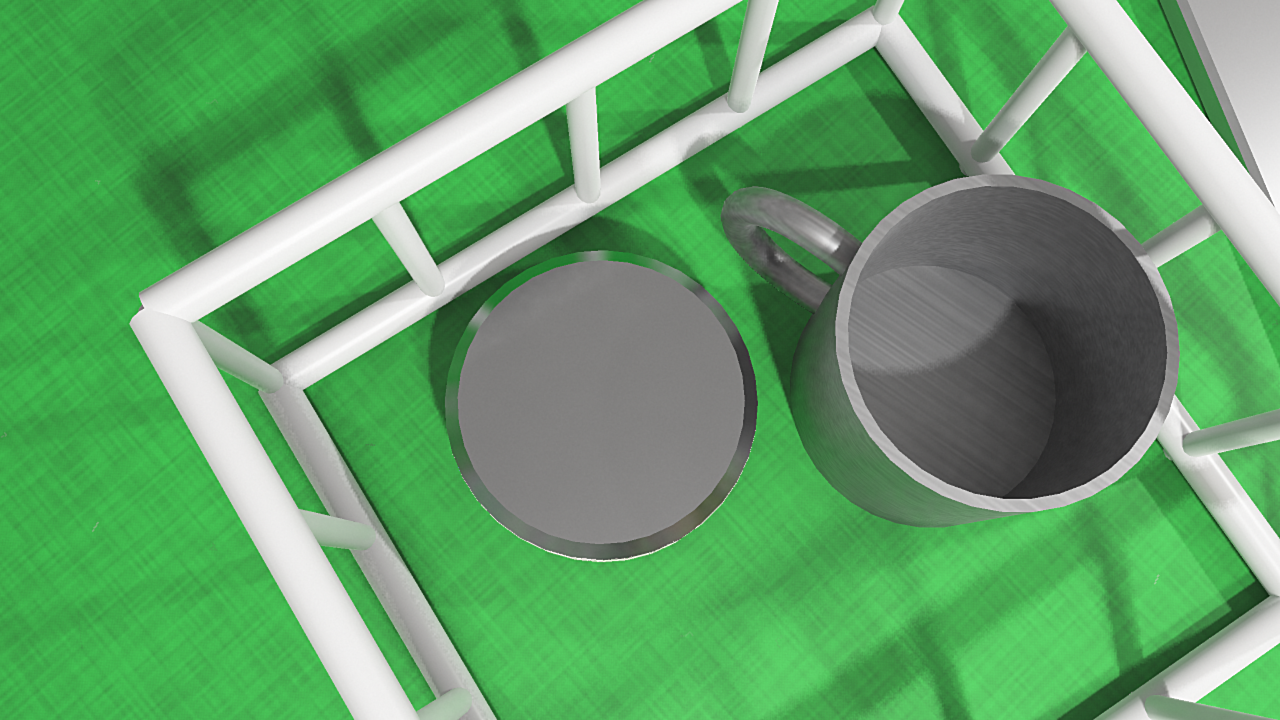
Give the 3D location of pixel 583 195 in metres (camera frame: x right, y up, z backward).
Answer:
(-0.017, 0.048, -0.339)

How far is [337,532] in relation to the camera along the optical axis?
282 mm

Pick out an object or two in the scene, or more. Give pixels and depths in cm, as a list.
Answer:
- mug (970, 347): 34.7 cm

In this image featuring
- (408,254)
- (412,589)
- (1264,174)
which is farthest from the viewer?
(1264,174)

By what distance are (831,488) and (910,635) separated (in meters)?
0.047

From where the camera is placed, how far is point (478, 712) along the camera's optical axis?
0.317 metres

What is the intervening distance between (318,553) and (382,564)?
0.283ft

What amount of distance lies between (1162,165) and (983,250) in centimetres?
8.0

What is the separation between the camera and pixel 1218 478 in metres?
0.332

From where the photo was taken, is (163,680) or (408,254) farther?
(163,680)

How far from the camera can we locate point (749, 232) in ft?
1.041

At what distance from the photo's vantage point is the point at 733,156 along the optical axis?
0.362m

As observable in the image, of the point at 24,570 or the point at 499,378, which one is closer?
the point at 499,378

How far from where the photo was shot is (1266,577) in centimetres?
33.0

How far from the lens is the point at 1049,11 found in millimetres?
373

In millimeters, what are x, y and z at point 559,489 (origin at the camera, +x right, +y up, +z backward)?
(-21, -34, -306)

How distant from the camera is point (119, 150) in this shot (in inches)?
14.13

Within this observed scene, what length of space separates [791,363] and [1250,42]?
174mm
